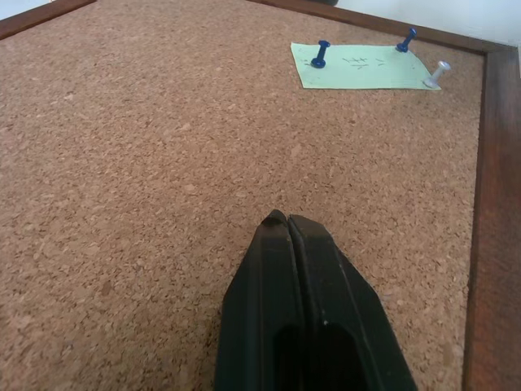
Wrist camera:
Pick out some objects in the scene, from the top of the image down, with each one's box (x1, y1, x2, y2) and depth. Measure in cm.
1. cork board: [0, 0, 483, 390], 13.0 cm
2. blue push pin: [396, 28, 417, 53], 19.2 cm
3. blue push pin: [311, 40, 331, 68], 17.8 cm
4. green paper note: [291, 43, 432, 90], 17.8 cm
5. white push pin: [423, 61, 451, 89], 17.1 cm

